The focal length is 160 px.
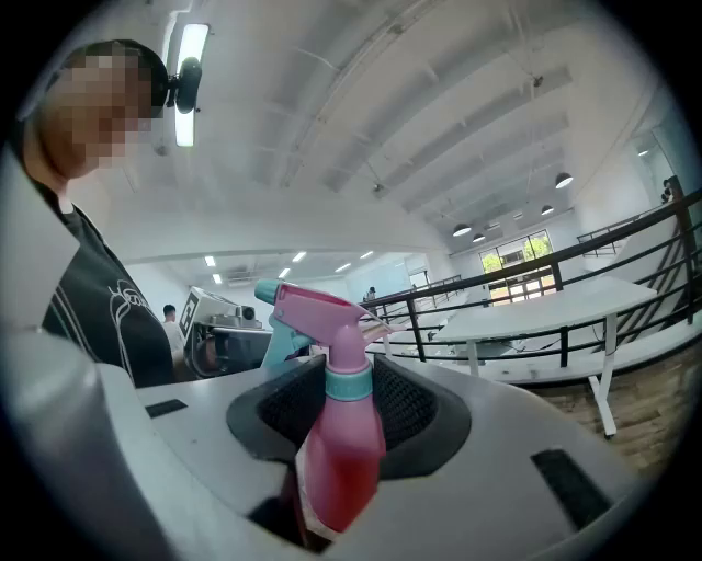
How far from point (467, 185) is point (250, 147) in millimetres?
6023

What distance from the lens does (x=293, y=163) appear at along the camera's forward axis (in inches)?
100.21

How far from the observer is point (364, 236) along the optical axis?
4311mm

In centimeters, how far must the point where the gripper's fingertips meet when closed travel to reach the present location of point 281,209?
359.1

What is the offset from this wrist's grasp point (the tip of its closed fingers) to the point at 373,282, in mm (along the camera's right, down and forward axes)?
(1015, 154, 7441)

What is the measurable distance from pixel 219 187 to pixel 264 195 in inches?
35.29

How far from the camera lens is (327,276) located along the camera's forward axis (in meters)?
8.01

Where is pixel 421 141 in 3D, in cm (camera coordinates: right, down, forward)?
(156.1, -302.5, 291.5)

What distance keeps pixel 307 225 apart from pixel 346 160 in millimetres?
1605

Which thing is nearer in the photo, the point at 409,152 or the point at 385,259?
the point at 409,152

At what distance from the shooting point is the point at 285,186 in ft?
10.02

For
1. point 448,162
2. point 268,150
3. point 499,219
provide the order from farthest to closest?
point 499,219
point 448,162
point 268,150

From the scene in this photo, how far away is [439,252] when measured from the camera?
7072mm

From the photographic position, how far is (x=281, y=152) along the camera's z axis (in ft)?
7.40

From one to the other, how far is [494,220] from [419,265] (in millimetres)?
3767

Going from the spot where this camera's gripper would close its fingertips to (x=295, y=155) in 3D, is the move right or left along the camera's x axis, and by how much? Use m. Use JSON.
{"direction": "left", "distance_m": 0.919}

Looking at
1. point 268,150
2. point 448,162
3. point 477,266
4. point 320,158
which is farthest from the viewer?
point 477,266

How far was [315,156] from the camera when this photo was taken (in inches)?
108.83

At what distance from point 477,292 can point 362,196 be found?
695.9 centimetres

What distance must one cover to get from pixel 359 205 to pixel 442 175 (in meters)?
2.67

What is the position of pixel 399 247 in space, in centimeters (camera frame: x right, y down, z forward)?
(154.9, -98.3, 515.7)

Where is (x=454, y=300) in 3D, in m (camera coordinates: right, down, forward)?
(4.450, 1.001, 6.456)

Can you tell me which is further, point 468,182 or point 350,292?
point 350,292

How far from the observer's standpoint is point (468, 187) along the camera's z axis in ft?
14.71

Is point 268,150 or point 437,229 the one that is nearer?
point 268,150

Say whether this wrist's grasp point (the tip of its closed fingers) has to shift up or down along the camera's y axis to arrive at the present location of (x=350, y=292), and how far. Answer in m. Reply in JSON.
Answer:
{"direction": "down", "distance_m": 0.649}

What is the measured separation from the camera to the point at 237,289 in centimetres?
683.4
